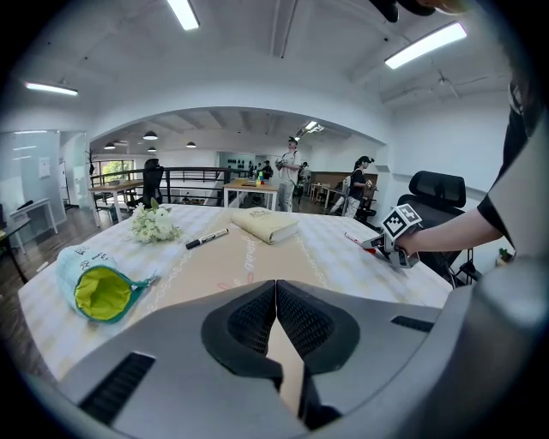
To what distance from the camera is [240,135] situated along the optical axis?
4.159 metres

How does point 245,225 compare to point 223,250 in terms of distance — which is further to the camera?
point 245,225

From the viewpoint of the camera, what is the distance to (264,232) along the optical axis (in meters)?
0.381

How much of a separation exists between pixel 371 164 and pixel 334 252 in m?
3.641

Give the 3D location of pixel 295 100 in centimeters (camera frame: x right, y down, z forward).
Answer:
(39.9, -215.4, 185.4)

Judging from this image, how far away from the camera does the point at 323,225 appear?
0.594 metres

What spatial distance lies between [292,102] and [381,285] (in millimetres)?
2796

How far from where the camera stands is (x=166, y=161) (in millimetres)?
4019

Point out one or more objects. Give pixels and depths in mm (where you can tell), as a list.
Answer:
- teal pencil pouch [99, 287]
- black marker [207, 239]: 355 mm

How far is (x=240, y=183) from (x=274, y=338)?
6.580ft

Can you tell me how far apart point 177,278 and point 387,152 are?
3.804 meters

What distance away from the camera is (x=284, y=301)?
0.091 metres

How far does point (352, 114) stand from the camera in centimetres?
196.2

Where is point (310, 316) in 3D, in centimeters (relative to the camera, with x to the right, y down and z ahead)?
(2.2, 5.7, 6.3)

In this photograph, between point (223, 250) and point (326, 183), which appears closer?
point (223, 250)

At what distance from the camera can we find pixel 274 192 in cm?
180.8

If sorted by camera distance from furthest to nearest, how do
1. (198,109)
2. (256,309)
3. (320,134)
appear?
(320,134)
(198,109)
(256,309)

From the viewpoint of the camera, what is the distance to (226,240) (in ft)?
1.249
